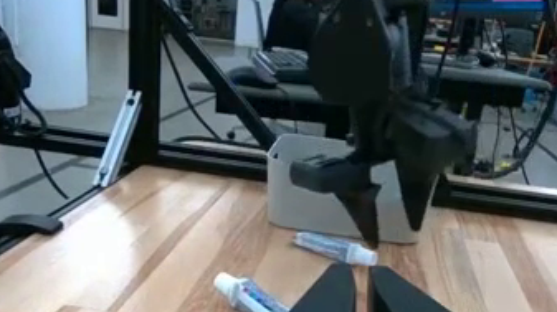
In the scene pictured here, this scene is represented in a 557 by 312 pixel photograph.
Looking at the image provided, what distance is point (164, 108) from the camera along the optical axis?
852 mm

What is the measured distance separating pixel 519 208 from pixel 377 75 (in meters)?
0.464

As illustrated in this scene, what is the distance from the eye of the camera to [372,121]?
1.475 feet

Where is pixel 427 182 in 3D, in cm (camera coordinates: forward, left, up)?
(49.3, -13.9, -2.5)

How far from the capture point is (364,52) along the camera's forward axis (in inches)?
14.97

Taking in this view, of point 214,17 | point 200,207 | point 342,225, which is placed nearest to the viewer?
point 342,225

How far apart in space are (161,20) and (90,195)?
10.24 inches

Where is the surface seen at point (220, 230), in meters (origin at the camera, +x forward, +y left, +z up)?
(0.603, 0.064, -0.084)

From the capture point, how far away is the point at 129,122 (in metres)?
0.764

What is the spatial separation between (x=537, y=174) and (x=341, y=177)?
342.4 centimetres

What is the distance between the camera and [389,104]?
439 mm

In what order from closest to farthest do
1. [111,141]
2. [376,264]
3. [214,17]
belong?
[376,264] < [111,141] < [214,17]

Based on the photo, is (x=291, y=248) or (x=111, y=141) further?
(x=111, y=141)

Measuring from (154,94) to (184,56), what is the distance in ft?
0.244

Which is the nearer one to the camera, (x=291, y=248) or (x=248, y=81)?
(x=291, y=248)

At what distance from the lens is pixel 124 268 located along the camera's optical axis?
498 mm

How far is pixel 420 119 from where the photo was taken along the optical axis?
42.8 cm

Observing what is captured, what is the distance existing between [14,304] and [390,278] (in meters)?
0.413

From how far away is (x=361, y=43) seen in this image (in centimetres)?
38.0

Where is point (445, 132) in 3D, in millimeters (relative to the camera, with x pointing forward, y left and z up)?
(412, -130, 18)

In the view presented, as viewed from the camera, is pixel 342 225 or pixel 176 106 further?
pixel 176 106

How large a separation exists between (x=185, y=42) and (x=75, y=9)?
125.70 inches

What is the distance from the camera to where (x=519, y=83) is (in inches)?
45.90
